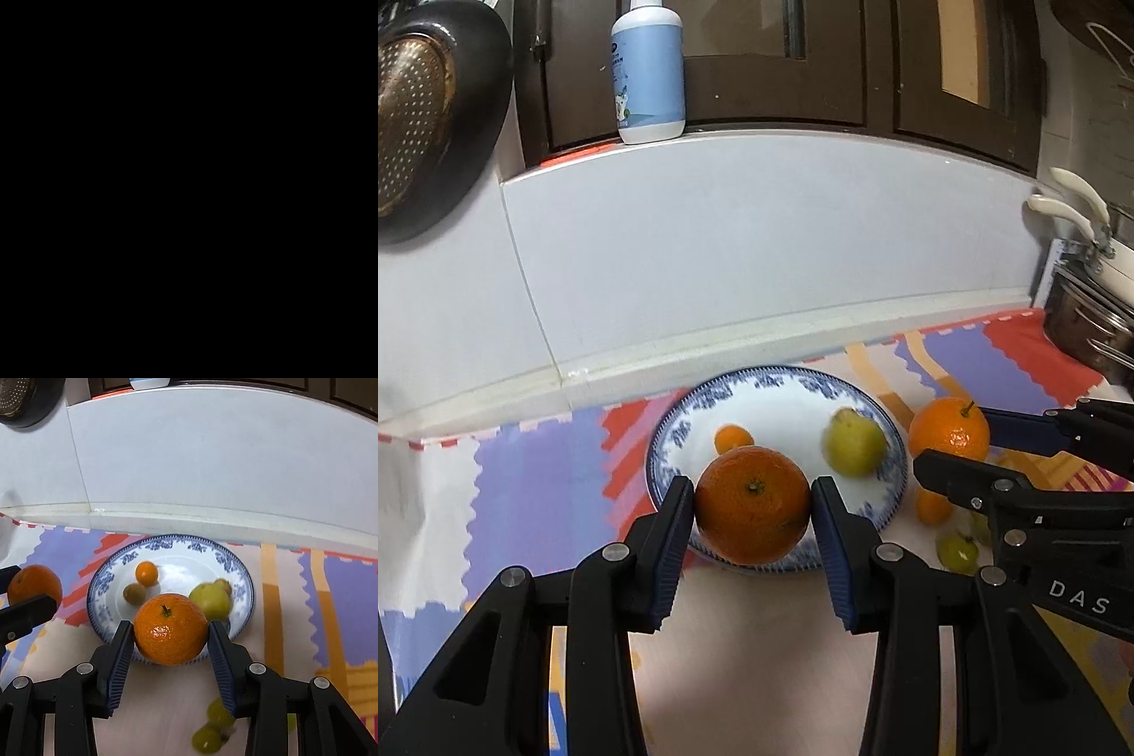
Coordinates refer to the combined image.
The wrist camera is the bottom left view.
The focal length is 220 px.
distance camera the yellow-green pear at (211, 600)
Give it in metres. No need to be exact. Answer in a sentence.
The estimated depth of the yellow-green pear at (211, 600) from the camera is 0.23 m.

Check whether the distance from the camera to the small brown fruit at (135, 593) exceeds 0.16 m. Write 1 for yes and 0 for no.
1

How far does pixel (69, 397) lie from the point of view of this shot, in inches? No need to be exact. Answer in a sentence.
In this image, the depth of pixel (69, 397) is roughly 10 in.

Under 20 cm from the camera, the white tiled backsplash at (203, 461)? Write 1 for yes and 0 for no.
0

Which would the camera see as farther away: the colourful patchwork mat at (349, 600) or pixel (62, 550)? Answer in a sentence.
Comparing pixel (62, 550) and the colourful patchwork mat at (349, 600), the more distant object is pixel (62, 550).

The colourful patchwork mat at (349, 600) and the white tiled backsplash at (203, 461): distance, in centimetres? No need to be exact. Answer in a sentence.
The colourful patchwork mat at (349, 600) and the white tiled backsplash at (203, 461) sit about 30 cm from each other.

